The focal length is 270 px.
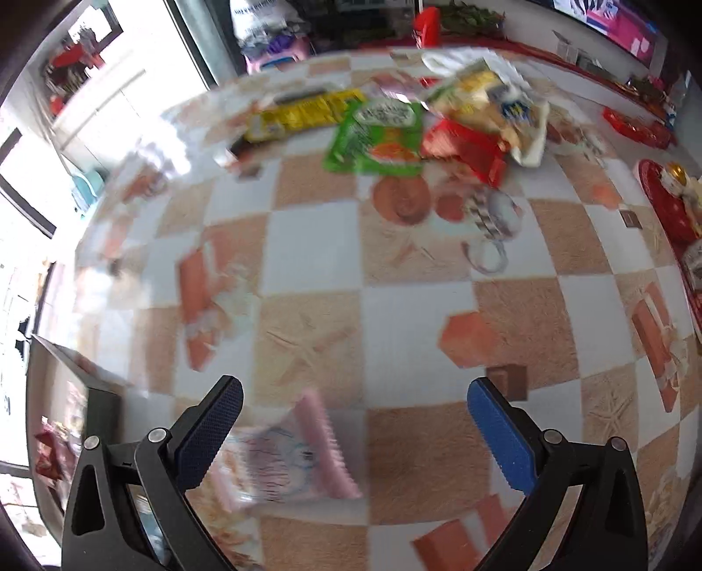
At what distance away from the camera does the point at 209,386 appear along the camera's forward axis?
143 mm

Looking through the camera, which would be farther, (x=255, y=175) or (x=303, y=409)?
(x=255, y=175)

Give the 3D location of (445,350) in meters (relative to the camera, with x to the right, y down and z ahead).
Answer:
(0.048, 0.026, 0.134)

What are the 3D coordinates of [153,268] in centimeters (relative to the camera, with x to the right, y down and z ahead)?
(-17.3, -2.8, 18.6)

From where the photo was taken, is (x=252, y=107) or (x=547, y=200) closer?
(x=547, y=200)

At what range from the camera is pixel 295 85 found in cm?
27.4

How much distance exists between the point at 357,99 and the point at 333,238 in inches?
7.18

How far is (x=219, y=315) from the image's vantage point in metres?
0.160

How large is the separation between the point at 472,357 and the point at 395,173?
13.7 cm

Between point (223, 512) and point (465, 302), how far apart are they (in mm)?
193

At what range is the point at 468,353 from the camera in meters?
0.132

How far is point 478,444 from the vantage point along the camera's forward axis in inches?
4.46

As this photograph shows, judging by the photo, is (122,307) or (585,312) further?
(122,307)

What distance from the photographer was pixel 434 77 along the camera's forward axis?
23.2 centimetres

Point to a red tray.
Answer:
[667, 211]

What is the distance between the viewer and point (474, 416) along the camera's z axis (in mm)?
101

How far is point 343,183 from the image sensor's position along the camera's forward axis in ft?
0.607

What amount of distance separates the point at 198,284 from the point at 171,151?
24.9 cm
